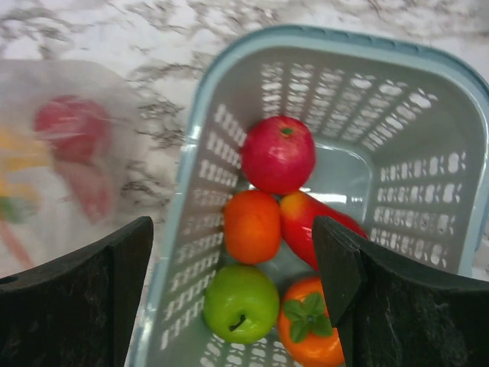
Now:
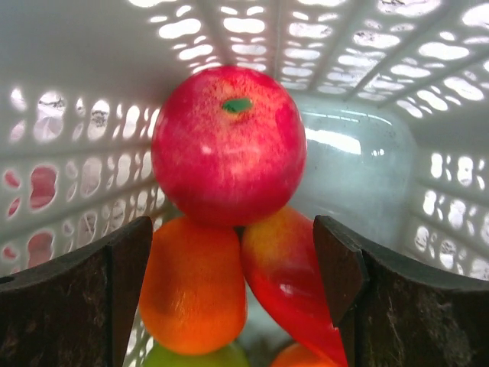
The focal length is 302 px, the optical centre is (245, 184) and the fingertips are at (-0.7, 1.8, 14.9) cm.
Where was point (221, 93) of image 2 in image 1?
[281, 125]
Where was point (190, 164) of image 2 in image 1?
[263, 154]
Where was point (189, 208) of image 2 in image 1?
[258, 178]
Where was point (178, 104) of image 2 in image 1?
[260, 129]
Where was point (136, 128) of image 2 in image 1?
[238, 139]
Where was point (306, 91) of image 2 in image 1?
[317, 134]
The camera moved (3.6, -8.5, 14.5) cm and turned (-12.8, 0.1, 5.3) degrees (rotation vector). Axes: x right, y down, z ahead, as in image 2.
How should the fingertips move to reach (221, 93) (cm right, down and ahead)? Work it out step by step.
Same point in image 1: (281, 125)
Lens distortion: small
With the camera's turn undone = (281, 125) rotated by (12.8, -0.1, -5.3) degrees = (274, 47)
Shift in x = 274 - 221 = 53 px
Pixels from centre = 274 - 245 = 29 px
Depth = (focal length · move right - pixels from centre · move ahead) / shift = (302 · 3.6 - 29 · 14.5) / 53 = (1087.2 - 420.5) / 53 = 666.7 / 53 = 12.6 cm
Right of the camera = (x - centre x) · depth / focal length = (221 - 245) · 12.6 / 302 = -1.0 cm
Down from the camera = (y - centre y) · depth / focal length = (93 - 184) · 12.6 / 302 = -3.8 cm
Offset = (right, down, depth) - fingertips = (-1.0, -3.8, 12.6) - (-0.7, 1.8, 14.9) = (-0.3, -5.6, -2.3) cm
If I closed now, would that point be between the fingertips? no
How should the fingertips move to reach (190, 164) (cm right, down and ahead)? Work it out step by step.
Same point in image 1: (263, 154)
Lens distortion: small
With the camera's turn undone = (263, 154) rotated by (12.8, -0.1, -5.3) degrees = (257, 82)
Shift in y = 82 - 164 = -82 px
Pixels from centre = 82 - 184 = -102 px
Depth = (focal length · move down - pixels from centre · move ahead) / shift = (302 · (-8.5) - (-102) · 14.5) / (-82) = (-2567 - (-1479)) / (-82) = -1088 / (-82) = 13.3 cm
Right of the camera = (x - centre x) · depth / focal length = (190 - 245) · 13.3 / 302 = -2.4 cm
Down from the camera = (y - centre y) · depth / focal length = (164 - 184) · 13.3 / 302 = -0.9 cm
Offset = (right, down, depth) - fingertips = (-2.4, -0.9, 13.3) - (-0.7, 1.8, 14.9) = (-1.7, -2.7, -1.6) cm
If I closed now, would that point be between the fingertips? no
